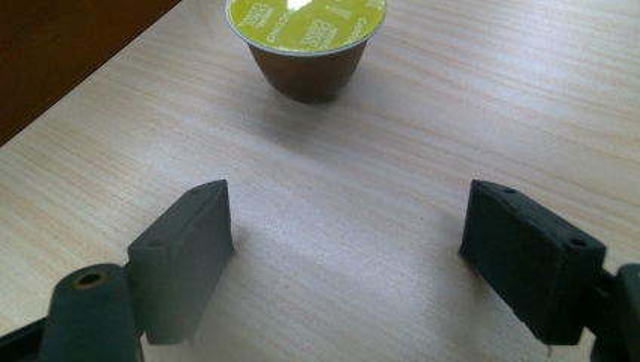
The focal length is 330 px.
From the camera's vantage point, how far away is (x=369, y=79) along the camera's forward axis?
14.1 centimetres

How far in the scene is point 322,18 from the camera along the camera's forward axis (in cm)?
10.3

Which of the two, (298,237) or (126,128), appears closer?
(298,237)

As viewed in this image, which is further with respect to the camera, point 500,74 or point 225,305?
point 500,74

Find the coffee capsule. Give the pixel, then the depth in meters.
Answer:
(307, 41), 0.098 meters

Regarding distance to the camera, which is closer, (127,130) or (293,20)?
(293,20)

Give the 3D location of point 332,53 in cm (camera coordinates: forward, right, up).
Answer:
(9.7, 0.4, 3.8)

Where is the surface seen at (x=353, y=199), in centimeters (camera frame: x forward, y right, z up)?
(11.3, 1.2, -0.7)

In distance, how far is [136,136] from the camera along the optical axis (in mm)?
127

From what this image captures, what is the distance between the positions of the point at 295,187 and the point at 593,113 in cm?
12.3

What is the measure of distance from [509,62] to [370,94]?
66 millimetres

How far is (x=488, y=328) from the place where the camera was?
93mm

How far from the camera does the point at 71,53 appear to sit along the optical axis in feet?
0.433

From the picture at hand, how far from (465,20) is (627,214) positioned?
0.353 ft

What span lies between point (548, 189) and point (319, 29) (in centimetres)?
9.6

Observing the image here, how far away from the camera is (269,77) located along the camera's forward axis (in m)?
0.120

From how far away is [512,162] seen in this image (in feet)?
0.395

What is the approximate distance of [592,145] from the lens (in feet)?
0.405
